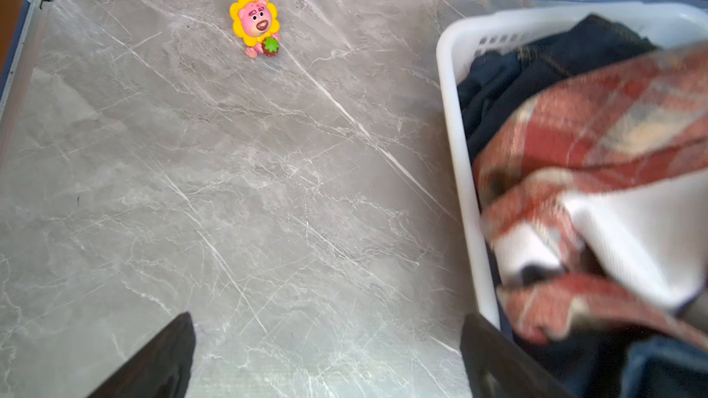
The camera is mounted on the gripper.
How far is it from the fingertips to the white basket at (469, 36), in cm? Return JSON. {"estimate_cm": 28.8}
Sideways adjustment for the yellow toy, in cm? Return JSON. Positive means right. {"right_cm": -8.0}
